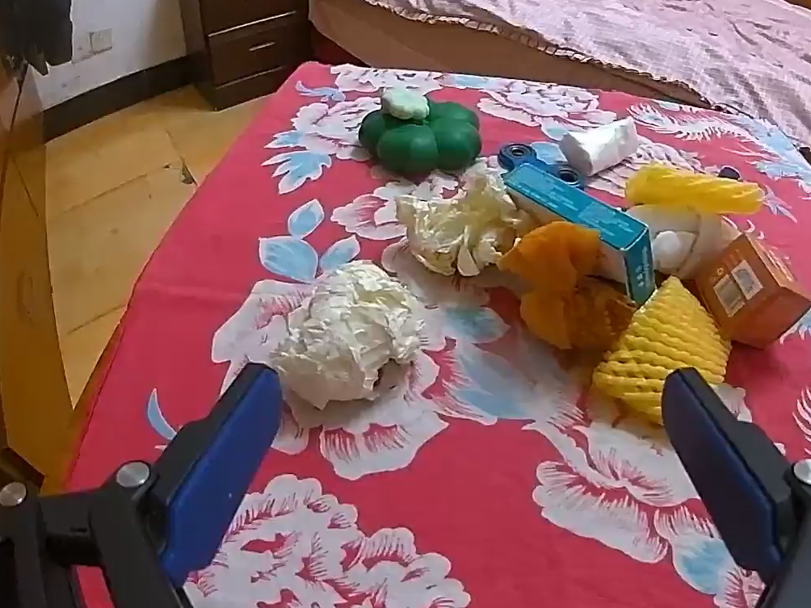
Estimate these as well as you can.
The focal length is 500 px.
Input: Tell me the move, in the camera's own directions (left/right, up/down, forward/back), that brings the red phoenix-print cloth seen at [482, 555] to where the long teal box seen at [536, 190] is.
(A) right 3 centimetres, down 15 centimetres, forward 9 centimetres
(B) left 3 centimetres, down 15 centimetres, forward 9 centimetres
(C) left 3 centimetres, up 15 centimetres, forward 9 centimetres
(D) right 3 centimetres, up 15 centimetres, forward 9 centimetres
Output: D
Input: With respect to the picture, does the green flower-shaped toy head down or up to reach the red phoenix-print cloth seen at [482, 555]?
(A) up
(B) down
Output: B
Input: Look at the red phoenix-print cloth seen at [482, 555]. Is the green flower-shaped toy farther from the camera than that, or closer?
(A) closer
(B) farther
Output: B
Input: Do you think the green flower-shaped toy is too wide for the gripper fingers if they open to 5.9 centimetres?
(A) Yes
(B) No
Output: A
